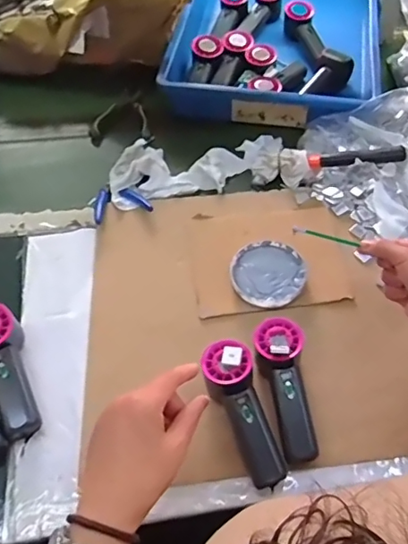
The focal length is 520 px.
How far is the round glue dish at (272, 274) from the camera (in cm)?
70.7
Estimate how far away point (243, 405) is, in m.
0.560
